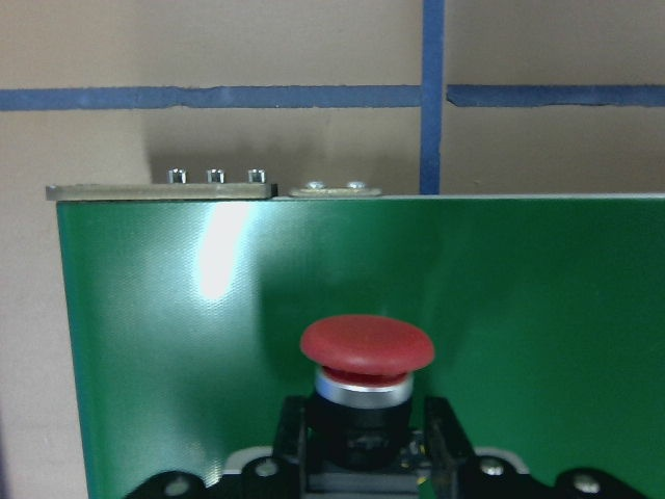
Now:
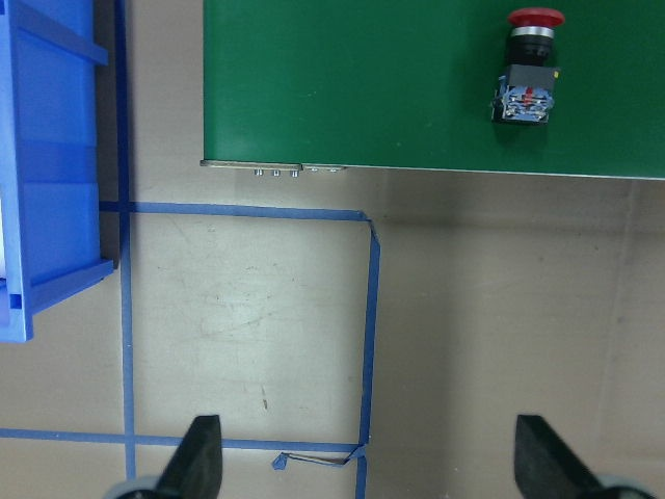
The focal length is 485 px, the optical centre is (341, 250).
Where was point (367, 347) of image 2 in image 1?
out of view
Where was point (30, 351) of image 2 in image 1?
out of view
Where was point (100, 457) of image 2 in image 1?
out of view
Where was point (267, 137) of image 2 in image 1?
out of view
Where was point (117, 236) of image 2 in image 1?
out of view
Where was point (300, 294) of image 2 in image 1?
out of view
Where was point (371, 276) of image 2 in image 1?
out of view
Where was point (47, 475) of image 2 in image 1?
out of view
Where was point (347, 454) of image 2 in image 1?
out of view
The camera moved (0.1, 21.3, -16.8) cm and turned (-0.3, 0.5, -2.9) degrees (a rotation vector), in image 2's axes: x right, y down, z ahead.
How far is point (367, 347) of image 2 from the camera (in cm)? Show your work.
Same point in image 1: out of view, so can't triangulate
Depth ≈ 48.5 cm
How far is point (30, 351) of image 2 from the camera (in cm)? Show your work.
Same point in image 1: out of view, so can't triangulate
Depth ≈ 48.4 cm
